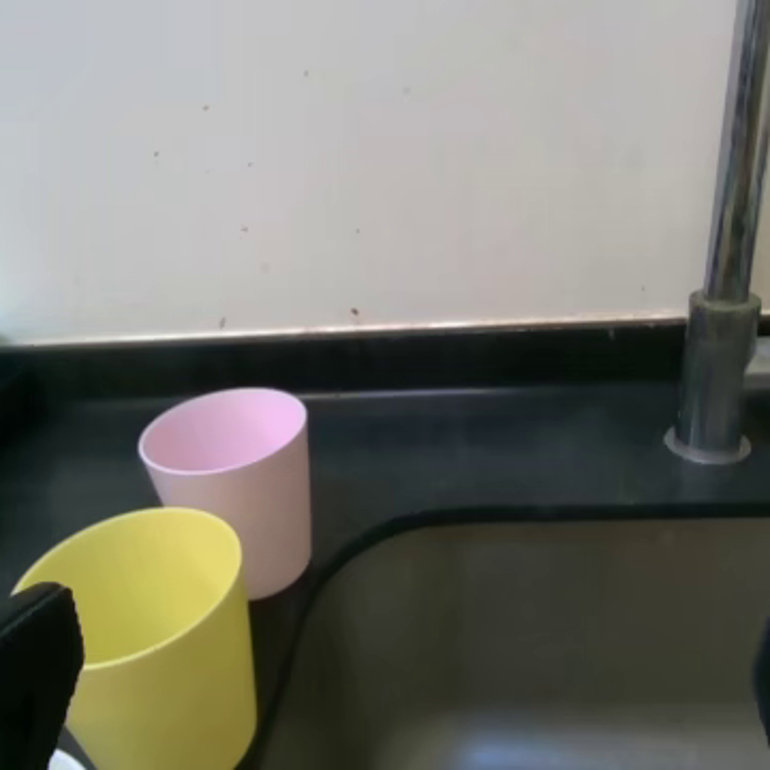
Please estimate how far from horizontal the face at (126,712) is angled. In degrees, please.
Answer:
89
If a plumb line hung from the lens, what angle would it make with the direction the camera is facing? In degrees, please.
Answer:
62
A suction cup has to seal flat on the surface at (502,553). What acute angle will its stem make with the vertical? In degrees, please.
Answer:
43
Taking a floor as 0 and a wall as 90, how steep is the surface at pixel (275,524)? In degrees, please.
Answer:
83
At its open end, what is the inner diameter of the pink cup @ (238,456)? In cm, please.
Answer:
6.8
